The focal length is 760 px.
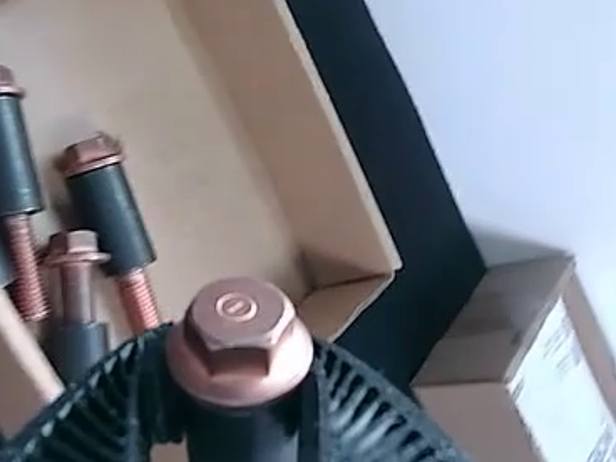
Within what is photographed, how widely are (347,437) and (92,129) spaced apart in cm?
21.4

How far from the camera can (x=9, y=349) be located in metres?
0.201

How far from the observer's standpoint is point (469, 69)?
17.73 inches

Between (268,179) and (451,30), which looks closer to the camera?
(268,179)

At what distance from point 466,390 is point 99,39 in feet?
0.819

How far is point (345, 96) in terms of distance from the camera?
16.15 inches

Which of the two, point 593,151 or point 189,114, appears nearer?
point 189,114

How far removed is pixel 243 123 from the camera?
34.6 cm

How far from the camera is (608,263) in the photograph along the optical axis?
1.575 feet

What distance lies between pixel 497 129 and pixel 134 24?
24.2cm

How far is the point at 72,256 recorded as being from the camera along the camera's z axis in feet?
0.829

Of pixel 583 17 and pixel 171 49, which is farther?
pixel 583 17

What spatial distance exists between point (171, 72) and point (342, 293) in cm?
12.8

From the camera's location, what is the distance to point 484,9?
429mm

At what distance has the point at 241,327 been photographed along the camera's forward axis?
112 mm

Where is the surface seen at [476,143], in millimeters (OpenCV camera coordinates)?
(103, -54, 473)

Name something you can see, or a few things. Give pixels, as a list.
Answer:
- open cardboard box (246, 24)

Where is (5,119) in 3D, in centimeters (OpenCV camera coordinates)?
(-9.8, -3.6, 24.1)
